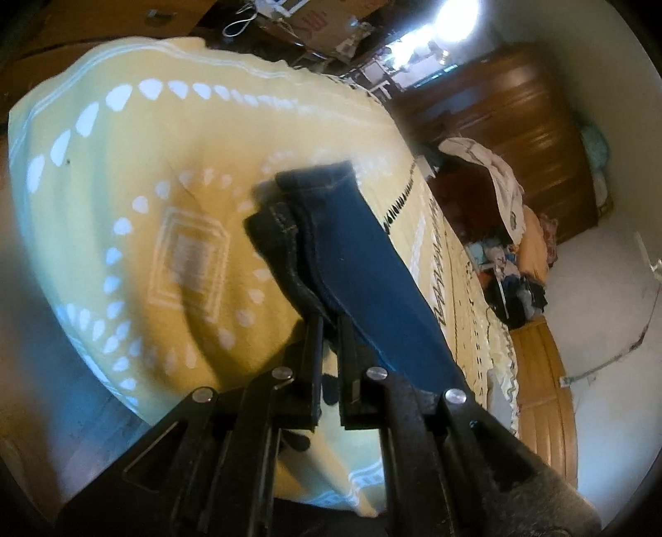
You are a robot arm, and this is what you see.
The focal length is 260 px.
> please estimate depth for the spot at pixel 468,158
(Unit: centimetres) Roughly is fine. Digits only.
148
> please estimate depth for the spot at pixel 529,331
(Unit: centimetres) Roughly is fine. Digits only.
149
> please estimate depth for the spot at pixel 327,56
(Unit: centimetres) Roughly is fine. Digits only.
133
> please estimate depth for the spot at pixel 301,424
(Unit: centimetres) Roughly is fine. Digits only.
6
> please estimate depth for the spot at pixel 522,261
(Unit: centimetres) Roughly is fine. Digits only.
159
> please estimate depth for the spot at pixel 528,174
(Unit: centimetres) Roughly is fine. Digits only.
159
